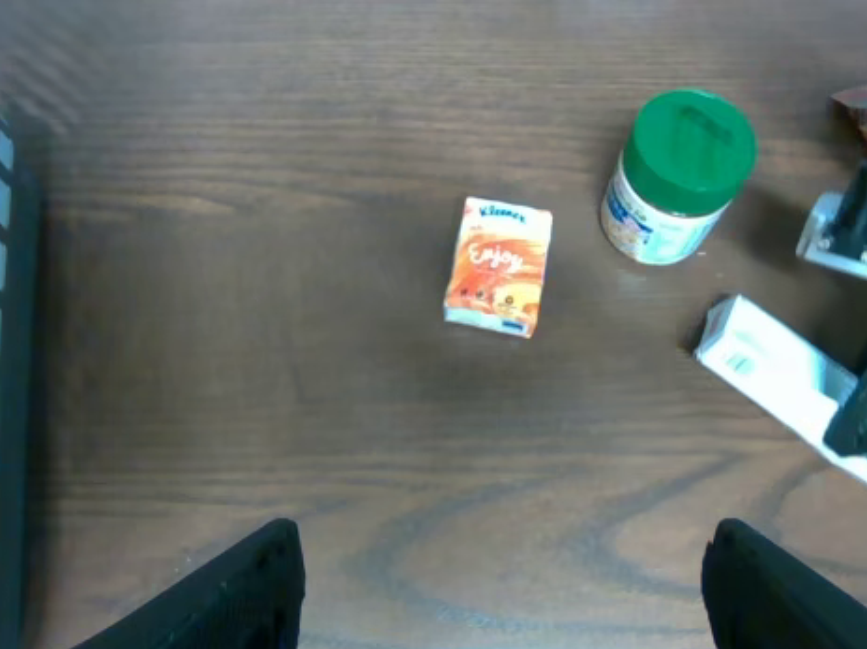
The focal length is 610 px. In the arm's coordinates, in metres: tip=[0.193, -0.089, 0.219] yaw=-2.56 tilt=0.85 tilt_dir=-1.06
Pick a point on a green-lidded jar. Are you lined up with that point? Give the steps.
Green-lidded jar: pixel (690, 152)
Where the gripper would land if lowered vertically: (460, 577)
Gap right in the picture ≈ 0.109 m
Gap up in the picture ≈ 0.204 m
Picture right, in the arm's axes = (cos(yaw), sin(yaw)) = (cos(-2.56), sin(-2.56)) = (-0.836, -0.549)
Picture up, in the arm's axes = (-sin(yaw), cos(yaw)) = (0.549, -0.836)
Move = gap right × picture right + gap up × picture up = 0.109 × (-0.836, -0.549) + 0.204 × (0.549, -0.836) = (0.021, -0.230) m
Goal = tip + move = (0.193, -0.089) + (0.021, -0.230) = (0.214, -0.319) m
Distance to move = √(0.021² + (-0.230)²) = 0.231 m
Lined up (within 0.02 m)? 0.231 ≥ 0.02, so no
